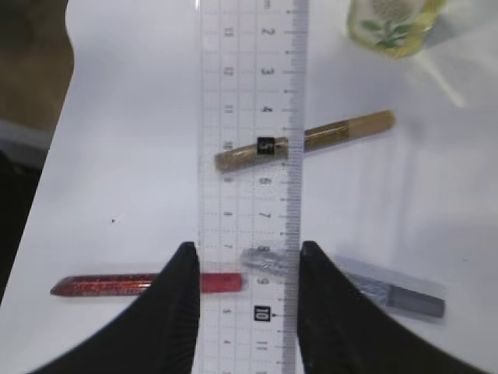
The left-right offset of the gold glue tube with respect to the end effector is 7.4 cm to the right.
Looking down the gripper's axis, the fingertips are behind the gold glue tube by 15.7 cm.
